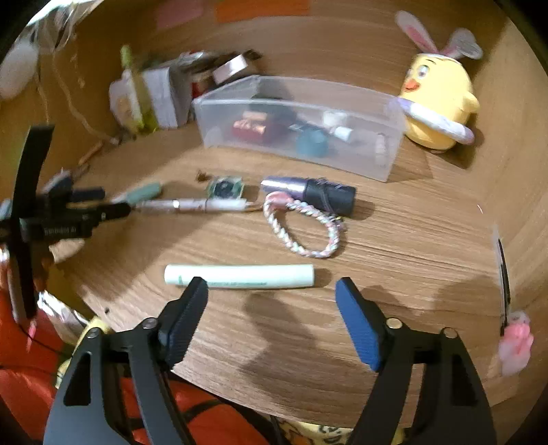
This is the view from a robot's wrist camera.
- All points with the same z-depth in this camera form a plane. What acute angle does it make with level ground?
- Around 42 deg
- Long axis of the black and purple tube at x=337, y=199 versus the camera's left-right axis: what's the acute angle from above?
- Around 25 deg
